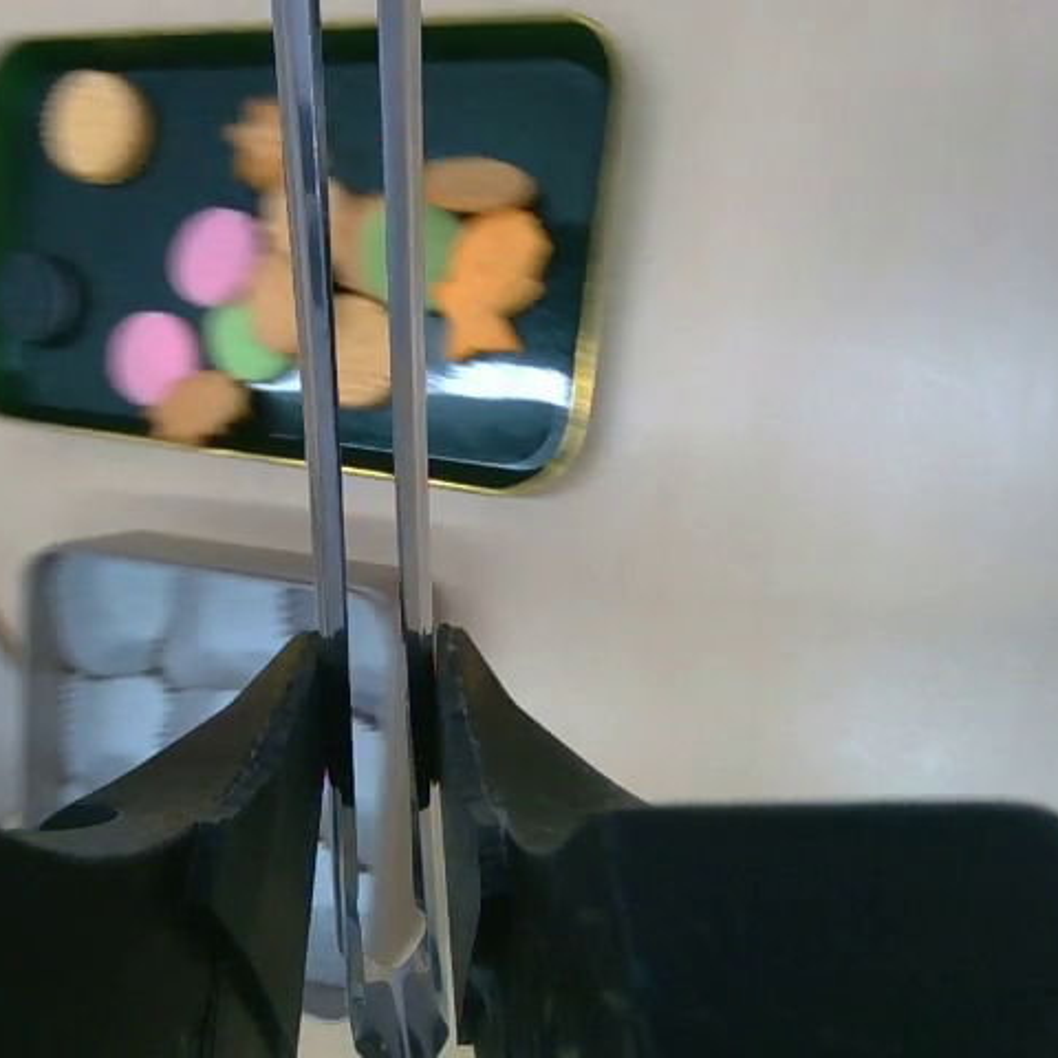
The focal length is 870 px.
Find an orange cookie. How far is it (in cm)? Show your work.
Position in the image: (206, 402)
Edges: (160, 437), (234, 382)
Size in the image = √((234 − 160)² + (437 − 382)²) = 92 px
Physical size ≈ 4.0 cm
Depth = focal length × physical size / size in the image = 870 × 4.0 / 92 = 37.8 cm
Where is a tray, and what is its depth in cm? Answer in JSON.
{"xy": [514, 89], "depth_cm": 33.9}
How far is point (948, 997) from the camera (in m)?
0.029
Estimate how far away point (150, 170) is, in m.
0.402
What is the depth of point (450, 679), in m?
0.116
